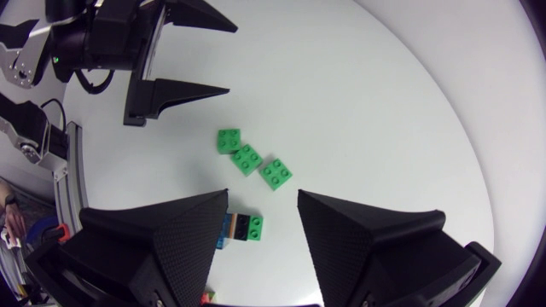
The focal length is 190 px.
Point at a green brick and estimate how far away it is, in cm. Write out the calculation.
Location: (275, 173)
Edge pixels: (266, 181), (284, 166)
Span in pixels = sqrt((284 - 266)^2 + (181 - 166)^2) = 23 px
Physical span: about 3.2 cm
Depth = focal length * physical span / span in pixels = 190 * 3.2 / 23 = 26.4 cm
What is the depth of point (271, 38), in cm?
37.5
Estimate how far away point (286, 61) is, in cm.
35.0
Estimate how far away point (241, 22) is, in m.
0.397
